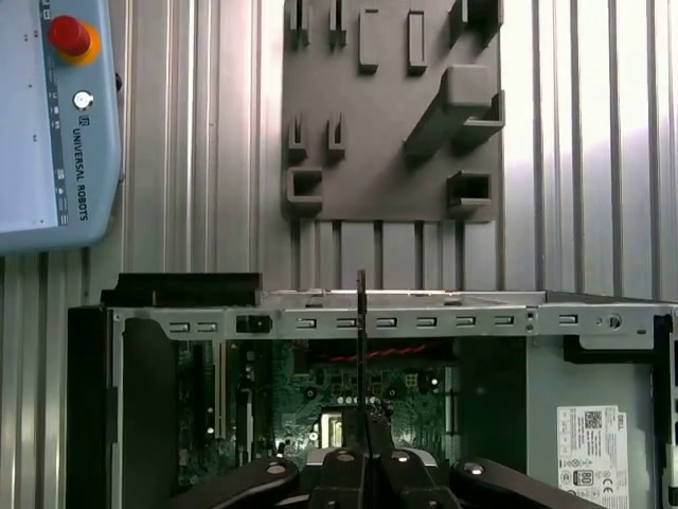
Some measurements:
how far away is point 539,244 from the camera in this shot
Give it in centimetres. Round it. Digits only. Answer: 41
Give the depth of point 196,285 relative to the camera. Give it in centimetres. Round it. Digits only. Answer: 26
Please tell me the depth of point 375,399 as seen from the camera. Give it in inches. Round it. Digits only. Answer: 15
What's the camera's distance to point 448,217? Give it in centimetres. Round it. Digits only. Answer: 40
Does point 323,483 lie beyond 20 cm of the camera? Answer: Nope.
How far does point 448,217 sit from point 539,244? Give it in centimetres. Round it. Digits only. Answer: 10
